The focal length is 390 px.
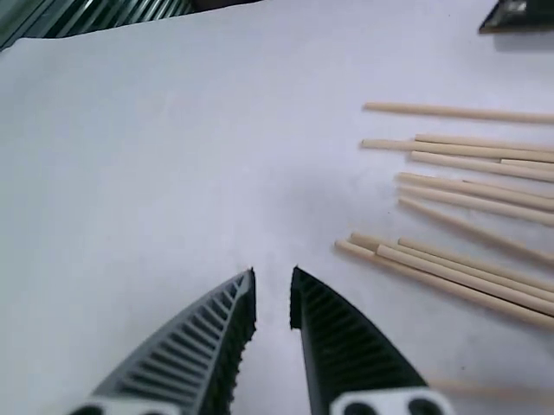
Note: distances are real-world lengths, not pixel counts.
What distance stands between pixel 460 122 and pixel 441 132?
1.4 centimetres

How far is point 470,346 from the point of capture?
7.17 inches

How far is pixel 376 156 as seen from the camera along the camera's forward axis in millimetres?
260

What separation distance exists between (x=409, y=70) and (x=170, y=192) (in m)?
0.203

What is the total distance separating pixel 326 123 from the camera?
11.39 inches

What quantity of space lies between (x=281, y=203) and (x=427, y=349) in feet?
0.394

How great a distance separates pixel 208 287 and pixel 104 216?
0.109 metres

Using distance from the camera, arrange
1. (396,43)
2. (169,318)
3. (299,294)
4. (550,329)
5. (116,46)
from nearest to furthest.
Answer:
(299,294), (550,329), (169,318), (396,43), (116,46)

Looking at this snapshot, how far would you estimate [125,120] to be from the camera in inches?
13.77

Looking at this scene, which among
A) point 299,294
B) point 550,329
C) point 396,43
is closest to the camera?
point 299,294

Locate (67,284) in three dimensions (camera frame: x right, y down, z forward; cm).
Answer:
(-13.8, 5.0, 25.8)

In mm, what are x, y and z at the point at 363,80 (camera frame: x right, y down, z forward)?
(67, -100, 306)

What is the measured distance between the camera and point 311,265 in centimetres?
22.5

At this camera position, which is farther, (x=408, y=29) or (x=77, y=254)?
(x=408, y=29)

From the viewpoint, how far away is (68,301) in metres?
0.250

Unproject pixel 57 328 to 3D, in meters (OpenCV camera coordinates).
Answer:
(-0.135, 0.073, 0.240)

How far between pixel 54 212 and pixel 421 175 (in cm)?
26.9

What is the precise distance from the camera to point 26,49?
1.590ft

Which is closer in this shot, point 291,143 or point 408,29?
point 291,143

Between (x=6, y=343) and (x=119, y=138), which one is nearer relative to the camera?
(x=6, y=343)

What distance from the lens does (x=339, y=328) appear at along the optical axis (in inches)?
4.03

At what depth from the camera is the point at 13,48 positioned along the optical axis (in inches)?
19.63

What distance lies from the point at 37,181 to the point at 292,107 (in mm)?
220
